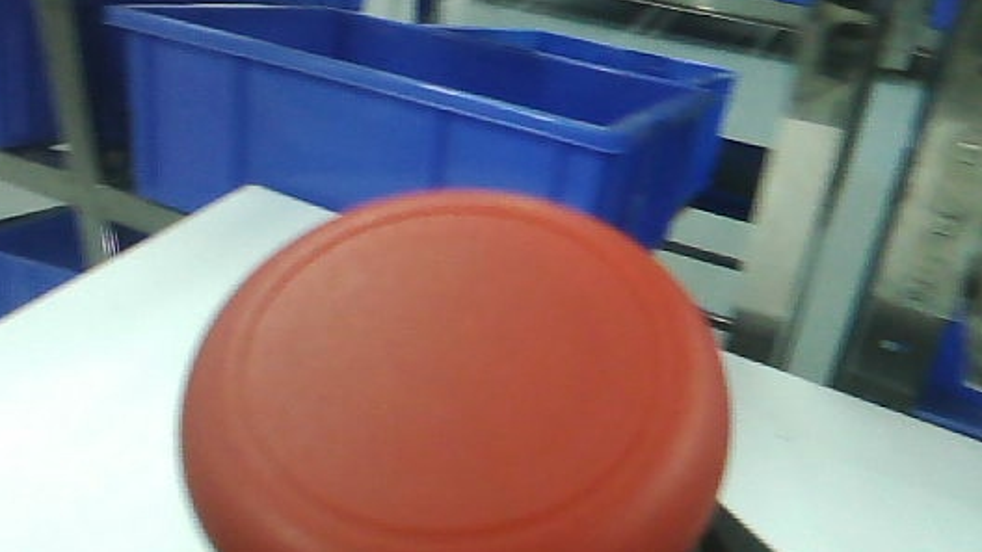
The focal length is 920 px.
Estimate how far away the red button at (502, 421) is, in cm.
7.3
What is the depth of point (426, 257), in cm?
8.4
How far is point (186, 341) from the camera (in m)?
0.595
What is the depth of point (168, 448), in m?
0.507
